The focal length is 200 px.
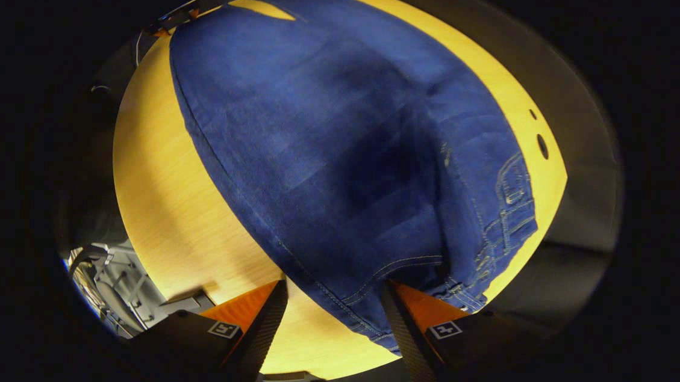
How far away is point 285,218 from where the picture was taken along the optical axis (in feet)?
0.38

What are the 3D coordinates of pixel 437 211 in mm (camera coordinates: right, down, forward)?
(72, 16, 128)

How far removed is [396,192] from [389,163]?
0.87 inches

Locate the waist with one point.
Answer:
(489,231)

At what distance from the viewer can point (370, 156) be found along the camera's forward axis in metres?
0.12

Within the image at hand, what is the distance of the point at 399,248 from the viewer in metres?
0.13

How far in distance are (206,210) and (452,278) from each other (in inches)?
8.01

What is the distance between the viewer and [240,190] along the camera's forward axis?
110 mm

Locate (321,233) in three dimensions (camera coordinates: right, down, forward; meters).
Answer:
(-0.011, 0.030, 0.119)

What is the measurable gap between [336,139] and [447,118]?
0.293 ft

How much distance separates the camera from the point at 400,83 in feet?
0.38

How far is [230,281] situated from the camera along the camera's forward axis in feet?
0.38

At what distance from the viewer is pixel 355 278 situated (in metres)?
0.12

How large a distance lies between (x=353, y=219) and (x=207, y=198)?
0.10 metres

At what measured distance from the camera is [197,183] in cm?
10.8
